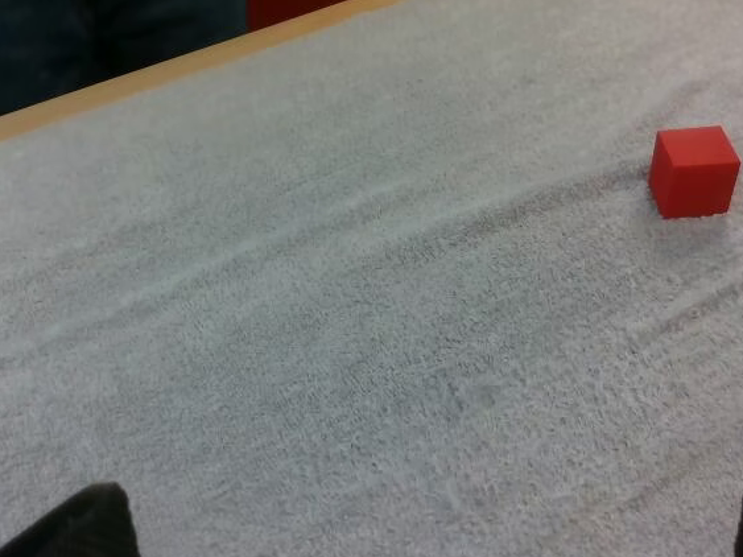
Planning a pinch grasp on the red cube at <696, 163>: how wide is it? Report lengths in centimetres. The red cube at <696, 163> is roughly 5 centimetres across.
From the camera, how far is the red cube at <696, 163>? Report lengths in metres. Seen from the camera, the red cube at <696, 163> lies at a depth of 0.45 metres.
